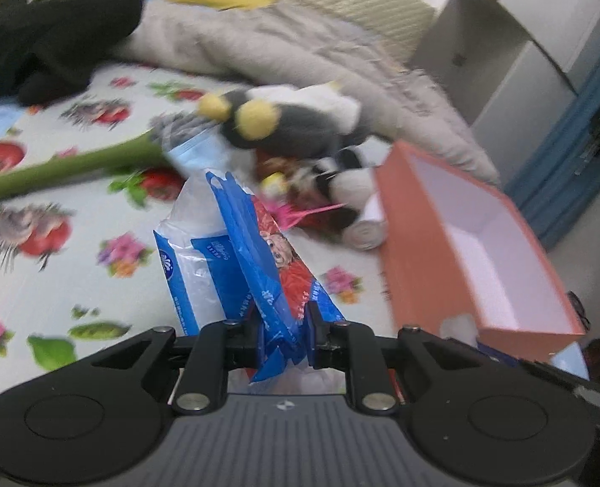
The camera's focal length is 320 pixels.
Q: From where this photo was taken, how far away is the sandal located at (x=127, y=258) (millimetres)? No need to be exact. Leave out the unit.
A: no sandal in this image
